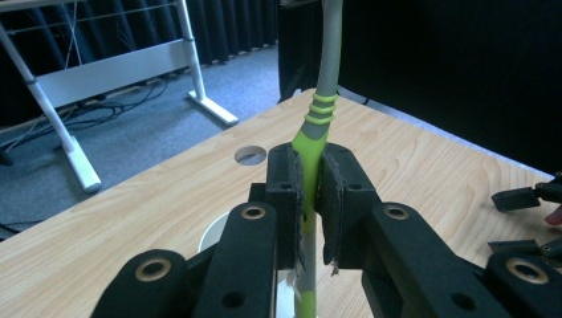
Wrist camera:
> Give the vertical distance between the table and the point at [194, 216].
approx. 0.0 inches
